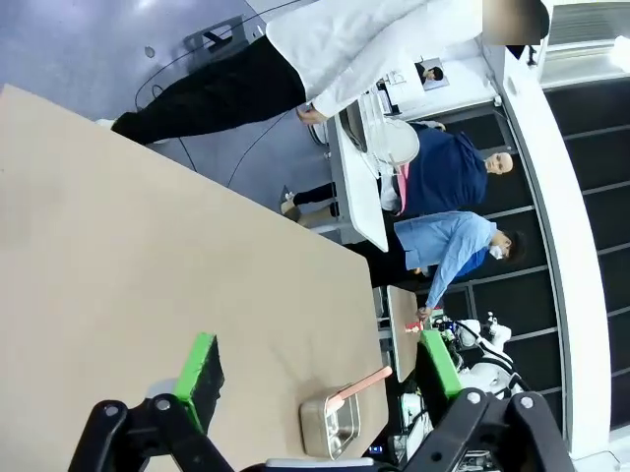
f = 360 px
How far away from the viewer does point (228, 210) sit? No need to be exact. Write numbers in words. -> Five hundred thirty-three millimetres.
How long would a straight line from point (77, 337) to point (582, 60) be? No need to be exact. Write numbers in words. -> Six thousand two hundred eighty-one millimetres.
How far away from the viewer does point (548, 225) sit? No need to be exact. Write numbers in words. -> Four thousand fifty-five millimetres.
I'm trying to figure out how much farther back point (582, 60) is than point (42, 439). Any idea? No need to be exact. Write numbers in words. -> Three thousand six hundred thirty-three millimetres.
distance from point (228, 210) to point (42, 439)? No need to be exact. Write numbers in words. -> Four hundred five millimetres.
